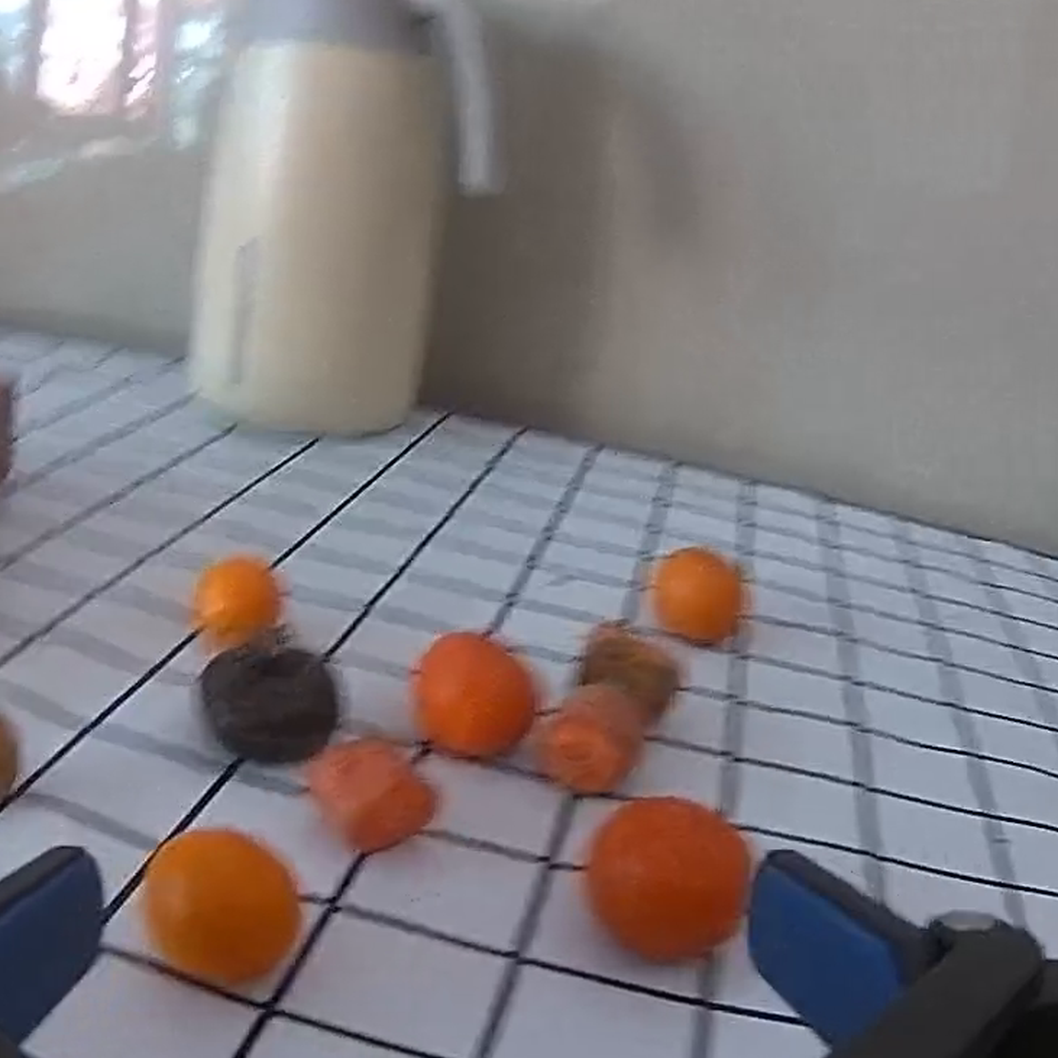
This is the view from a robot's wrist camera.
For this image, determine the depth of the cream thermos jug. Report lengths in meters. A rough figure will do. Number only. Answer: 0.52
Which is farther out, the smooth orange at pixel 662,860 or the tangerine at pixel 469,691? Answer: tangerine
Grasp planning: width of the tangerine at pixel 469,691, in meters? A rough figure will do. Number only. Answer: 0.04
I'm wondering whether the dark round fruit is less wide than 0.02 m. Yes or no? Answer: No
